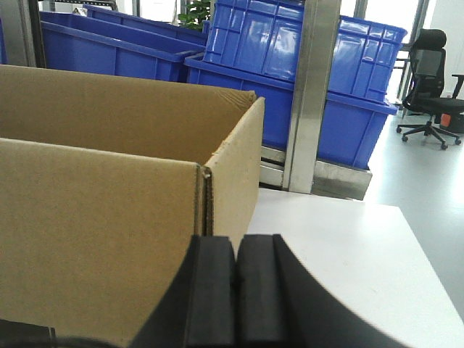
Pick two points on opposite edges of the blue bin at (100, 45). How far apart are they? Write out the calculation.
Actual size ≈ 34.2 cm
Edge pixels: (43, 39), (190, 55)
Apparent size = √((190 − 43)² + (55 − 39)²) = 148 px
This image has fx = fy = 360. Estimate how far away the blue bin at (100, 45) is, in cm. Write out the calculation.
Depth = focal length × actual size ÷ apparent size = 360 × 34.2 ÷ 148 = 83.2 cm
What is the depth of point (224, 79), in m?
0.799
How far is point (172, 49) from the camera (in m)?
1.115
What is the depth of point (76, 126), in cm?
51.1
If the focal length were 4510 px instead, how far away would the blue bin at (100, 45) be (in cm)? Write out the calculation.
Depth = focal length × actual size ÷ apparent size = 4510 × 34.2 ÷ 148 = 1042.2 cm
